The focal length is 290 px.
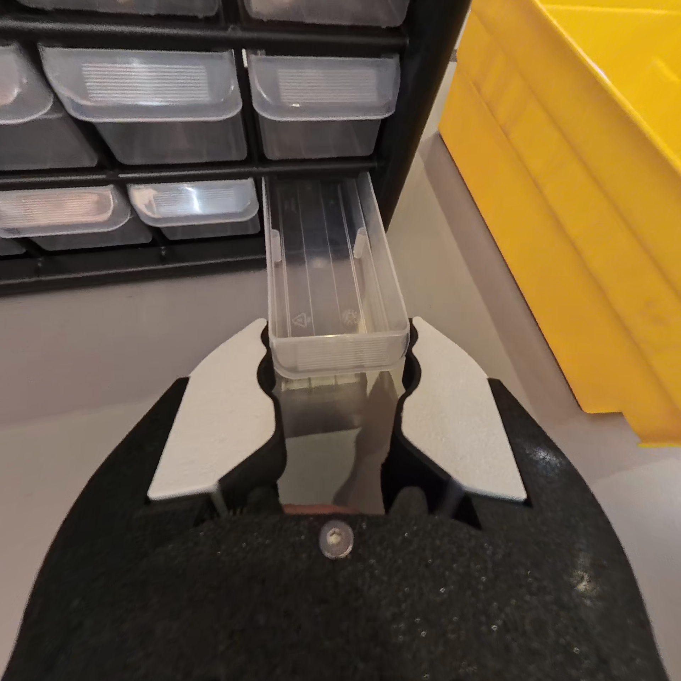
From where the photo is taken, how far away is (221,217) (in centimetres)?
14.0

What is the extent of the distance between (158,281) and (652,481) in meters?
0.316

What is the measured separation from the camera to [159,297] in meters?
0.173

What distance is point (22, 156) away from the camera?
0.110 metres

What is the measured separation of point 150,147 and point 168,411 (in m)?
0.110

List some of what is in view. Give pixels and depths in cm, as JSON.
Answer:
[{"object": "black cabinet", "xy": [416, 110], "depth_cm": 11.2}]

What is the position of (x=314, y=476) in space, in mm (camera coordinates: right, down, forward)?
(-14, 70, 147)

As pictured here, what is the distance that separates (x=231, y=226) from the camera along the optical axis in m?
0.162

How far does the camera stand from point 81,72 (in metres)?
0.088

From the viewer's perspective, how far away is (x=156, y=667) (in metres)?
0.037

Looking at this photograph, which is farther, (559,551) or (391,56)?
(391,56)

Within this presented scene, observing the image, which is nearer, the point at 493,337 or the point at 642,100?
the point at 493,337

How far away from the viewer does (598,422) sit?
175 mm

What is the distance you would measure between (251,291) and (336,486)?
12.4 centimetres

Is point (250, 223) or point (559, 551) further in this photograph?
point (250, 223)

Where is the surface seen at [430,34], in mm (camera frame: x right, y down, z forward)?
(29, -99, 92)

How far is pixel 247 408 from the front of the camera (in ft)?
0.260

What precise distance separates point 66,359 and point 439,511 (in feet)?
0.637
